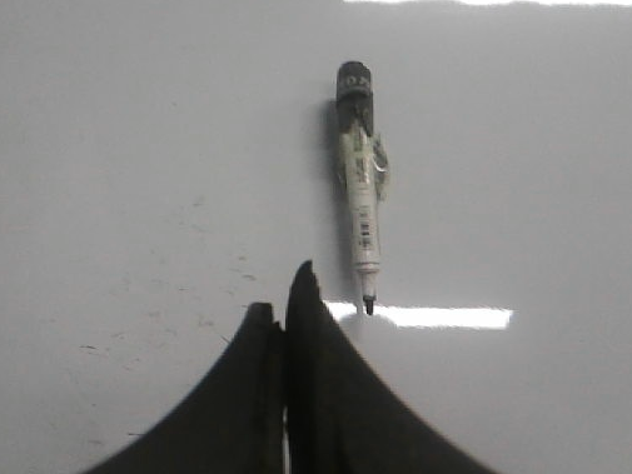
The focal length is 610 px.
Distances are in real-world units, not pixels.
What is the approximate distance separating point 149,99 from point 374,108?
13.2 centimetres

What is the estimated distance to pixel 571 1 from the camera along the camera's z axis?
1.242ft

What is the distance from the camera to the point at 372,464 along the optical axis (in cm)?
6.9

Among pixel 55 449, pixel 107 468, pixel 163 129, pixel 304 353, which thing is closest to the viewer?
pixel 107 468

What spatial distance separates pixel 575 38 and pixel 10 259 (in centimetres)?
35.2

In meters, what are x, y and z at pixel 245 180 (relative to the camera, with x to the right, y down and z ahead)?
(-0.040, -0.032, 0.348)

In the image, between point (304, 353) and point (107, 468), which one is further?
point (304, 353)

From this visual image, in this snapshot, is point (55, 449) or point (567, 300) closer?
point (55, 449)

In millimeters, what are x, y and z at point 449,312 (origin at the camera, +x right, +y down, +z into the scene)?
(74, 41, 346)

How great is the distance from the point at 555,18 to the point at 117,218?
28.7cm

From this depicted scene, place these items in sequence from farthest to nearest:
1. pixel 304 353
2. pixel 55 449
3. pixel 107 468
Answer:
pixel 55 449 > pixel 304 353 > pixel 107 468

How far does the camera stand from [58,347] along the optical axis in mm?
325

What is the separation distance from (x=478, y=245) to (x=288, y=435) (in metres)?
0.266

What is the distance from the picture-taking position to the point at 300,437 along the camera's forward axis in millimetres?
103

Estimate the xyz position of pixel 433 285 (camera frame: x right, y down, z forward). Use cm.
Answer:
(6.5, 2.7, 34.7)

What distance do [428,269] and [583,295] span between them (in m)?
0.086

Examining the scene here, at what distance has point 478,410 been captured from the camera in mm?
338

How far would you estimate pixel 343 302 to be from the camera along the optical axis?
1.124ft

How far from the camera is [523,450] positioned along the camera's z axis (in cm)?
33.6

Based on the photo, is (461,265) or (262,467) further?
(461,265)

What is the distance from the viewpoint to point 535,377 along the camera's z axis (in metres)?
0.343

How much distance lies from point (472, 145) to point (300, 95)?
0.343ft

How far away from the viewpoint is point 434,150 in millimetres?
359
